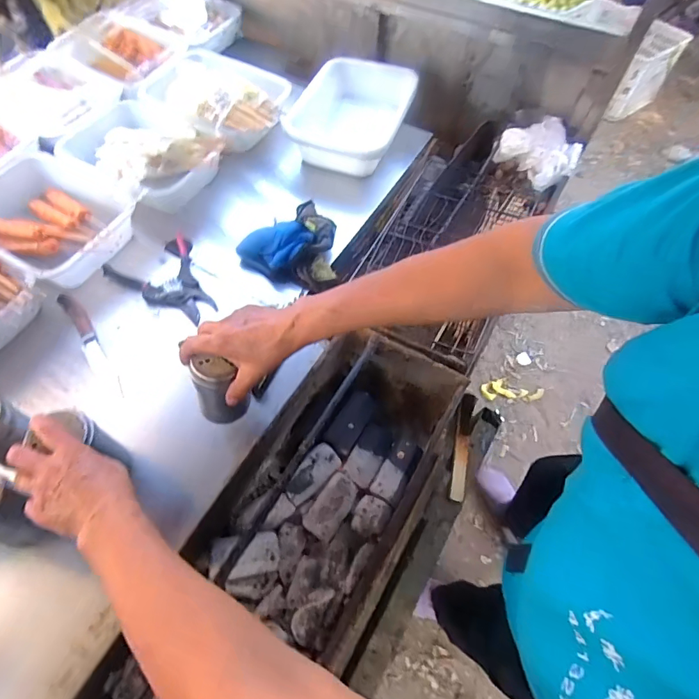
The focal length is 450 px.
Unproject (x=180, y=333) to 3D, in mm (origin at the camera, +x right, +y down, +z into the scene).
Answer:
(-261, -25, 678)

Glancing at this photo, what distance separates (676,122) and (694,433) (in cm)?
262.5

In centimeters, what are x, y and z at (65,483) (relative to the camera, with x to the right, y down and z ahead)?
(-26.6, 12.4, 41.8)

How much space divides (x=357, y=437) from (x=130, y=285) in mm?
442

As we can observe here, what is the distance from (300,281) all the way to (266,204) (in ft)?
0.98

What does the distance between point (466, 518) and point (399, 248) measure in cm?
90.3

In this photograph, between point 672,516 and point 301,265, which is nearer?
point 672,516

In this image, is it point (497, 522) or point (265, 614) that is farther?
point (497, 522)

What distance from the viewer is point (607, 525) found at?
271 mm

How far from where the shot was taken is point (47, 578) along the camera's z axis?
54.5 centimetres

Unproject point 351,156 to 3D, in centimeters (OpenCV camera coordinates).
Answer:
(0.3, -35.9, 81.0)

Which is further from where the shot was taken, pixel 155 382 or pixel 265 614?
pixel 155 382

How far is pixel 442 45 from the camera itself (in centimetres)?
91.0

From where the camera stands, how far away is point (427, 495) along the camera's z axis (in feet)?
2.62

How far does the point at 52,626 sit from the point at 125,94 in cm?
89.2

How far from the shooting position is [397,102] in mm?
920

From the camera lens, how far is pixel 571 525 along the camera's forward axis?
319mm

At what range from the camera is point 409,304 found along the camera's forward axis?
16.39 inches

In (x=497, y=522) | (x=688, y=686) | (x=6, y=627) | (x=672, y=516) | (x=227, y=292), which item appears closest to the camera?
(x=688, y=686)

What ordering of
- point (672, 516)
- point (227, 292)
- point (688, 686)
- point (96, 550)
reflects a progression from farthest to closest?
point (227, 292) > point (96, 550) > point (672, 516) > point (688, 686)

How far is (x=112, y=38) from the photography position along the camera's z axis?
0.92m

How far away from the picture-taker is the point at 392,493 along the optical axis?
0.60 metres

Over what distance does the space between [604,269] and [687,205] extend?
6.5 centimetres
